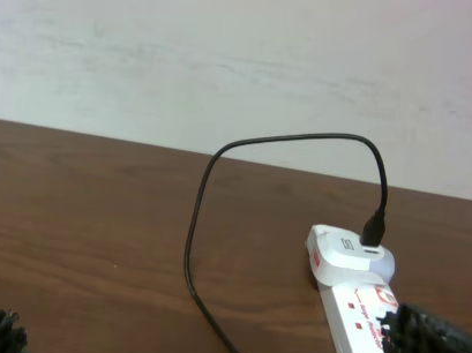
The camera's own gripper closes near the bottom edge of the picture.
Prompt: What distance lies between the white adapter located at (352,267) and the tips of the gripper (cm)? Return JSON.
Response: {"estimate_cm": 27.2}

